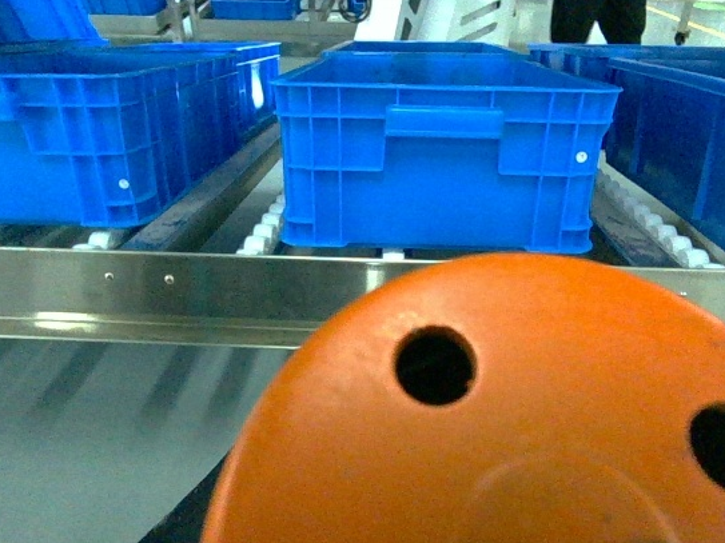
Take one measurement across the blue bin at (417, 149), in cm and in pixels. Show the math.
Real size ~ 29.3 cm
Edge pixels: (283, 146), (597, 155)
Size in pixels = sqrt((597 - 283)**2 + (155 - 146)**2) = 314 px
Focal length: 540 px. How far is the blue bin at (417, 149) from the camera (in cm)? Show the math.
Distance from the camera = focal length * real size / size in pixels = 540 * 29.3 / 314 = 50.4 cm
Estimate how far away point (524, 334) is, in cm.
7.2
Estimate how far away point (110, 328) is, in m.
0.522
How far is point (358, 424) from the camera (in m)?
0.067
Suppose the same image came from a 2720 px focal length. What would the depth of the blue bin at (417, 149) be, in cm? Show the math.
Distance from the camera = focal length * real size / size in pixels = 2720 * 29.3 / 314 = 253.8 cm
